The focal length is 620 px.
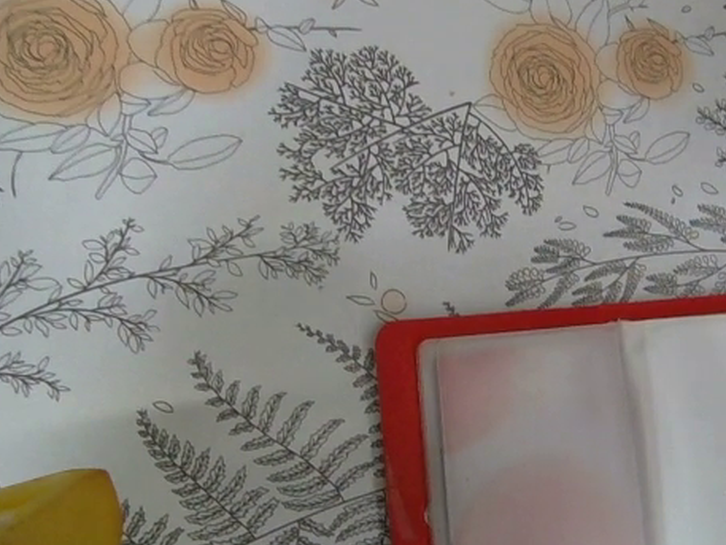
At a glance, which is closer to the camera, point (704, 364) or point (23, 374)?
point (23, 374)

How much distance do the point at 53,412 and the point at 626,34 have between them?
21.2 centimetres

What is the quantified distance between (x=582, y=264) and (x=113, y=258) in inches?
5.43

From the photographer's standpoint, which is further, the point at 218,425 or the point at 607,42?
the point at 607,42

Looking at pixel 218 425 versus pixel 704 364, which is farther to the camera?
pixel 704 364

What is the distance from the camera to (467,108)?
0.193m

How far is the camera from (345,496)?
0.171m

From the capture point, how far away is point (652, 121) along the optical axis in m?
0.204

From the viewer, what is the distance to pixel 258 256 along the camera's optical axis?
0.578 ft

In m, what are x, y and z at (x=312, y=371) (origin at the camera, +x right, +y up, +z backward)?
(-0.014, -0.027, -0.174)

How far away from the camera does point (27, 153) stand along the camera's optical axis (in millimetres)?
170

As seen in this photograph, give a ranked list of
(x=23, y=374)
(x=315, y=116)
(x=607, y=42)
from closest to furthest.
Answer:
(x=23, y=374) → (x=315, y=116) → (x=607, y=42)

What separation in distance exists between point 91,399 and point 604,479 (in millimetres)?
148

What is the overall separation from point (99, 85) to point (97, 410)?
8.8 cm

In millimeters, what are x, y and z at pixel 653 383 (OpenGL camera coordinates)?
(92, -35, -189)

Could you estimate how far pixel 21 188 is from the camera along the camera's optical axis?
16.8 centimetres

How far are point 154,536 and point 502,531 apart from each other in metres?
0.095

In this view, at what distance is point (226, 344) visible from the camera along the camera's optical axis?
172 mm

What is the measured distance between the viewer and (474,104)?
19.4 cm

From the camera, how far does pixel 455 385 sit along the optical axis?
0.578ft

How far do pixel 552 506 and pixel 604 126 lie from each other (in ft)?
0.403

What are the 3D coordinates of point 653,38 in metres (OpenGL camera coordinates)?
(0.103, 0.083, -0.209)

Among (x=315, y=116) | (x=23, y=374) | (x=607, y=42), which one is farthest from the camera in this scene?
(x=607, y=42)
